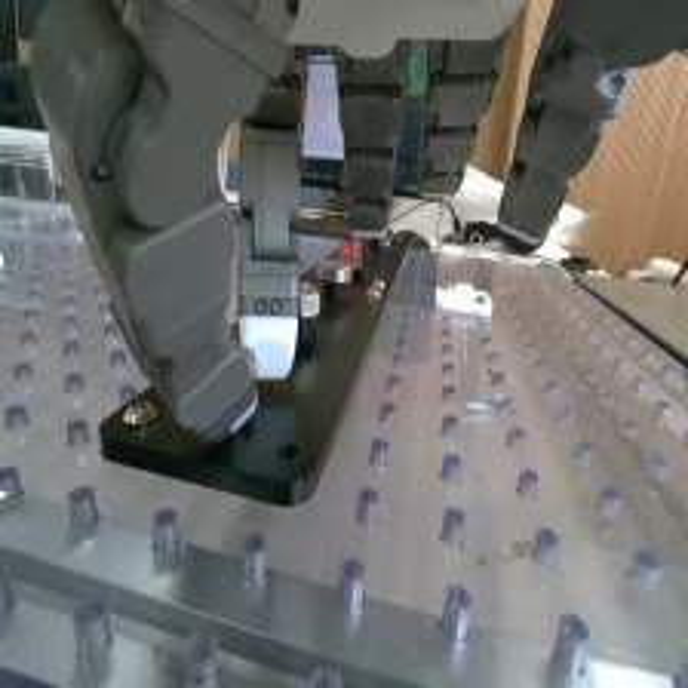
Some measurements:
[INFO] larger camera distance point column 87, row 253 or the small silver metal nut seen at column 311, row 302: point column 87, row 253
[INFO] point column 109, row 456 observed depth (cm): 13
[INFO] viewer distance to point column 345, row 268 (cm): 27
